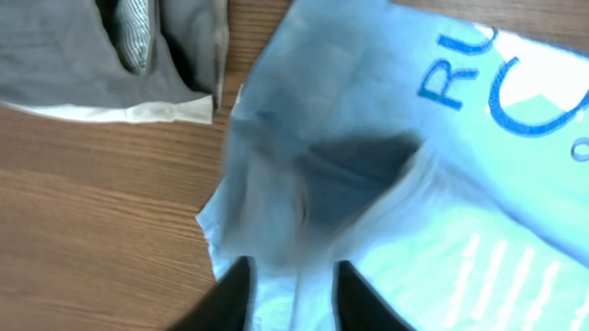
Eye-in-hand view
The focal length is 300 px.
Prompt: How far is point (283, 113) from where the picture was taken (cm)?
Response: I'd estimate 22.7 centimetres.

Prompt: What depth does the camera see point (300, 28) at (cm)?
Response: That's 20.8 centimetres.

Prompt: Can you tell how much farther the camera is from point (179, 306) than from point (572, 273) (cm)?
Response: Just about 9.4 centimetres.

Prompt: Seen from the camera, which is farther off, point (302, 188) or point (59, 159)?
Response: Point (59, 159) is the more distant one.

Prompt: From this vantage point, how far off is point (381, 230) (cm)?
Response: Point (381, 230) sits about 24.3 centimetres away.

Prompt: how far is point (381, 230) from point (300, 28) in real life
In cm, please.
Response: ~16.6 centimetres

